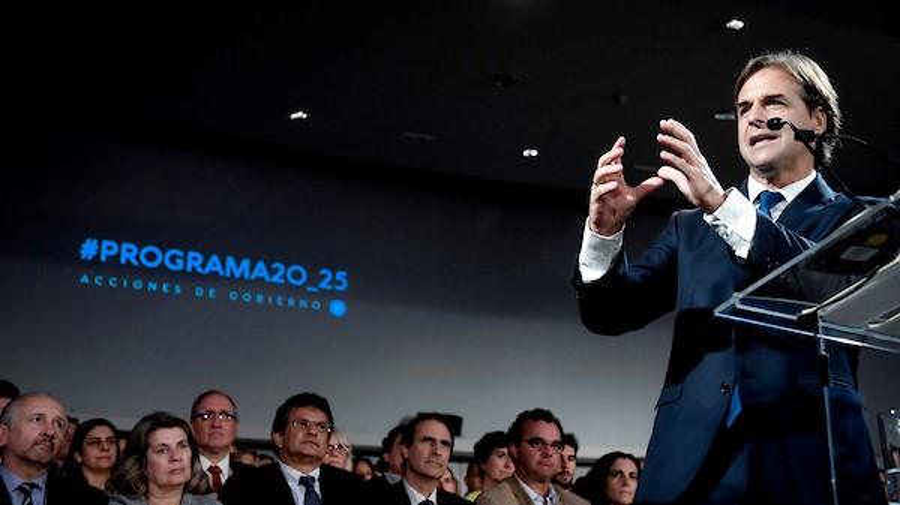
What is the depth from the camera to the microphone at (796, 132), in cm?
159.6
